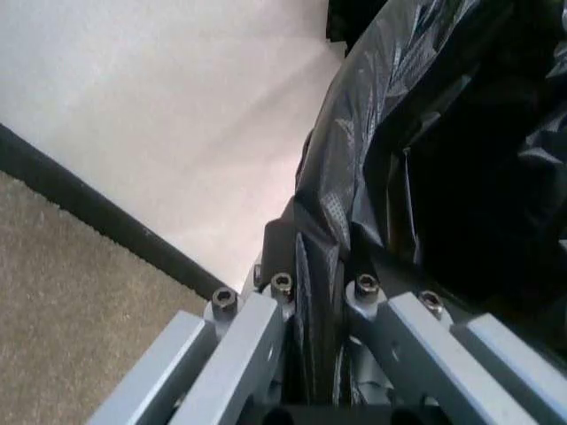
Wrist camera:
So how far is the spot at pixel <213, 370> from the spot at pixel <89, 166>, in inches?
Answer: 15.0
What's the straight distance from the spot at pixel <148, 384> over to the spot at pixel <41, 158>, in inches?
Answer: 15.3
The spot at pixel <213, 370> and the spot at pixel <68, 367>: which of them is farther from the lens?
Answer: spot at pixel <68, 367>
Find the depth of the spot at pixel <154, 65>. Use inches.
Answer: 11.6
I want to know how far the spot at pixel <89, 166> is from the camera. Use inches.
Answer: 14.3
Distance, the spot at pixel <283, 27> to the spot at pixel <154, 65>, in inches?
Answer: 5.3
